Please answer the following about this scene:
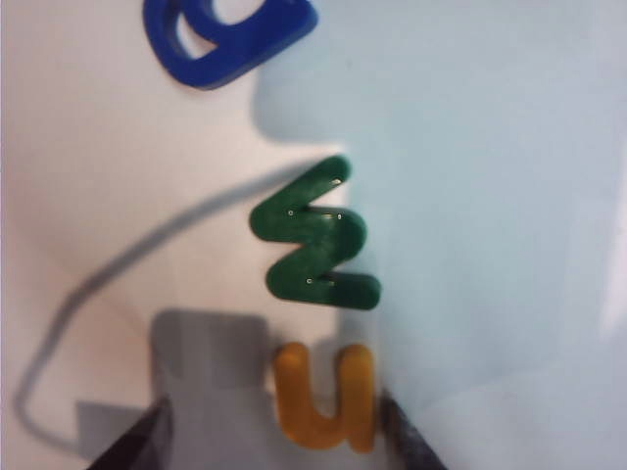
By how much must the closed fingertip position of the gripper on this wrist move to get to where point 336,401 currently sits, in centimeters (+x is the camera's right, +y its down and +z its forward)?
(1.3, 0.2, 0.8)

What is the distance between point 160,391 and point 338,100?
8.3 centimetres

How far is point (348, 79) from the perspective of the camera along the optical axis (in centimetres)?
8.8

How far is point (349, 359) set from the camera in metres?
0.098

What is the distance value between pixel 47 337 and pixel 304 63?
0.094m

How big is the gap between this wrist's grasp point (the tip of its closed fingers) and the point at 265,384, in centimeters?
1.1

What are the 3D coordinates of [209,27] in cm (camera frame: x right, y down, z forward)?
(-2.2, -4.0, 8.8)

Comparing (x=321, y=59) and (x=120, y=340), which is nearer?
(x=321, y=59)

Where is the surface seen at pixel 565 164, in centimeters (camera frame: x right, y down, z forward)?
(4.6, -1.3, 8.4)

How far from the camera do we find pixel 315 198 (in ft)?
0.299

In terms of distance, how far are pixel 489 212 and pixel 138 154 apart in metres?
0.076

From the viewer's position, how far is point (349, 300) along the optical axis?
0.307ft

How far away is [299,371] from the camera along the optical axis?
0.332 ft

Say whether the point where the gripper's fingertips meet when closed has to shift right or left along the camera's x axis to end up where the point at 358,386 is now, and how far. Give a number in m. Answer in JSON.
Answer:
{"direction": "right", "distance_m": 0.018}

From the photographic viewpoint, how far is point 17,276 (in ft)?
0.372

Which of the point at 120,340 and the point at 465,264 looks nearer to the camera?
the point at 465,264

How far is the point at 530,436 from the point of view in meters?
0.097

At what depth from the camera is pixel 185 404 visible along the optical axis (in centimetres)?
11.2

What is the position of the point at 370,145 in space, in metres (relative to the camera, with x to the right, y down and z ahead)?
(0.010, -0.018, 0.090)

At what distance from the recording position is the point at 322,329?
0.330 ft

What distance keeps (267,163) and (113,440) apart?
8.6 centimetres

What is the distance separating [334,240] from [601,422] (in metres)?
0.068

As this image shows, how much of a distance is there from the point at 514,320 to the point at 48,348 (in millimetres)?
114

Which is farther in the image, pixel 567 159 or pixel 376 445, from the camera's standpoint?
pixel 376 445

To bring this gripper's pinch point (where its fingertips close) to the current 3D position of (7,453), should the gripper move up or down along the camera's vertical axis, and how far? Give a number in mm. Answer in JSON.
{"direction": "down", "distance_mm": 26}
